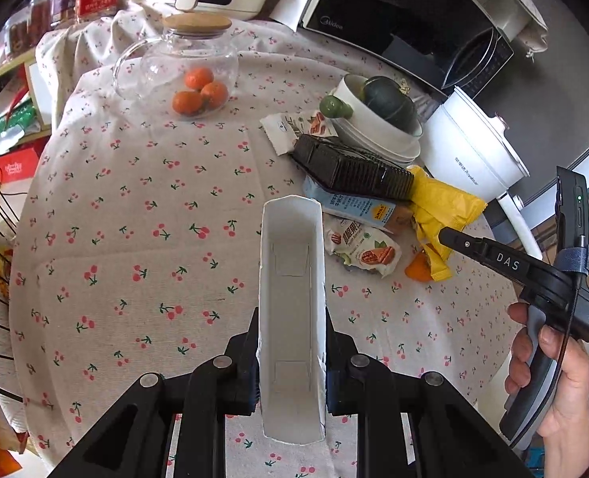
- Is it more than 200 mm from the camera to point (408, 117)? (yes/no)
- yes
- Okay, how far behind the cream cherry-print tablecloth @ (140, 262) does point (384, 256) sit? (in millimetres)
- 85 mm
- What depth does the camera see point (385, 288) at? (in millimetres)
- 258 mm
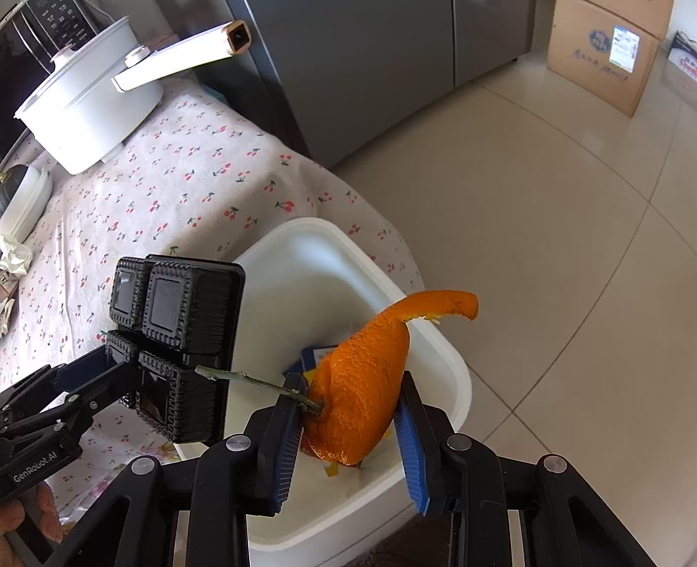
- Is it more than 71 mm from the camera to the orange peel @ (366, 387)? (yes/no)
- yes
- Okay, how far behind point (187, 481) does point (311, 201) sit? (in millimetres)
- 199 mm
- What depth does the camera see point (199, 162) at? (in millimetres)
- 270 mm
